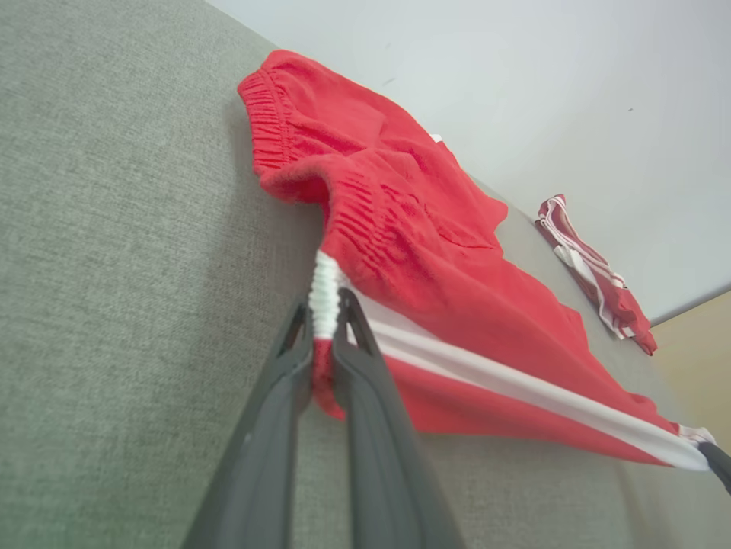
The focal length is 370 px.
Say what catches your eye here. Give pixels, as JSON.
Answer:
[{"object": "elastic waistband", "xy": [326, 293]}]

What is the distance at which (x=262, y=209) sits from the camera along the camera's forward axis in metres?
0.174

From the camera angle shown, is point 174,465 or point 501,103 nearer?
point 174,465

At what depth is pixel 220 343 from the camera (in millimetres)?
127

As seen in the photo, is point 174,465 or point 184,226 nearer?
point 174,465

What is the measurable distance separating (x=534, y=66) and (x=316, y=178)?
0.599 metres

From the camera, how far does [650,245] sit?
101.3 centimetres

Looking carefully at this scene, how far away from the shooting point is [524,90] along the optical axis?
629 millimetres

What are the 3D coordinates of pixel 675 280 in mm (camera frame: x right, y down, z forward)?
(916, 18, 1157)

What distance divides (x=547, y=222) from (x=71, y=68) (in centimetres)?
55.5

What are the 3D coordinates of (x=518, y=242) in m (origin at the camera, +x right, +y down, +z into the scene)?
(0.177, -0.037, 0.447)

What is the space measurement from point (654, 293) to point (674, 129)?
60.3 cm

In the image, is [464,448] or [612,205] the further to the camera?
[612,205]

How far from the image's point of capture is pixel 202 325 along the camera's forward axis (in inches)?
4.96

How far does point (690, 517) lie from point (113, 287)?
488 millimetres

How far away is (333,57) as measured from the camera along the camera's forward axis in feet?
1.732

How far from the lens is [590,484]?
24.8cm

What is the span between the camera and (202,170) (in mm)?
162
